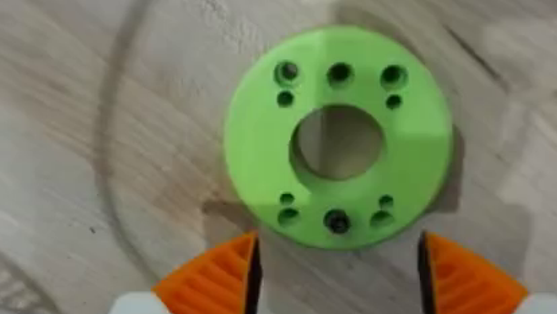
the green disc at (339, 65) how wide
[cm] 8.6 centimeters, roughly.
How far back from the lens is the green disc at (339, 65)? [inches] About 7.1 inches.
